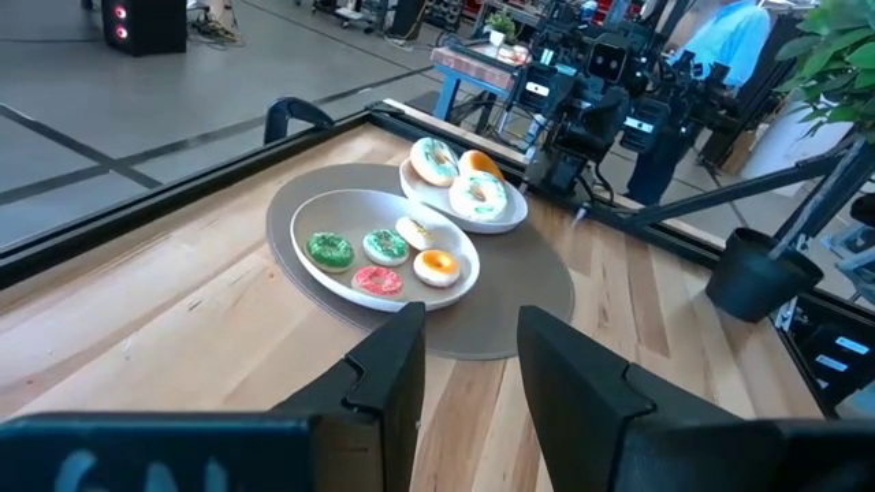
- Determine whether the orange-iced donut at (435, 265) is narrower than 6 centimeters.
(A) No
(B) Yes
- (B) Yes
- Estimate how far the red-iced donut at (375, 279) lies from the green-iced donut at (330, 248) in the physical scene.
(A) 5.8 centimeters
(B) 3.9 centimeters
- (A) 5.8 centimeters
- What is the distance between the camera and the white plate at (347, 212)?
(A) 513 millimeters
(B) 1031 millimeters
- (A) 513 millimeters
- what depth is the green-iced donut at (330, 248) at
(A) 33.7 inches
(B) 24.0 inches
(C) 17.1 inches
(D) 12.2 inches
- (C) 17.1 inches
